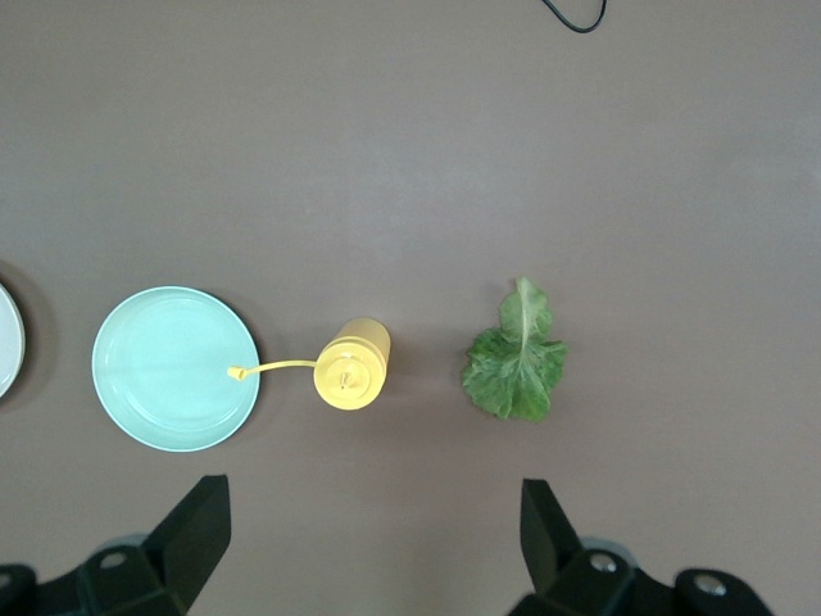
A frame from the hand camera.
the green lettuce leaf at (x=515, y=368) width, estimated (centimetres) = 11
Distance (the mint-green plate at (x=167, y=345), the green lettuce leaf at (x=515, y=368)) (centimetres) = 42
the green lettuce leaf at (x=515, y=368) end-to-end length (centimetres) = 15
the green lettuce leaf at (x=515, y=368) distance from viewpoint (centimetres) = 59
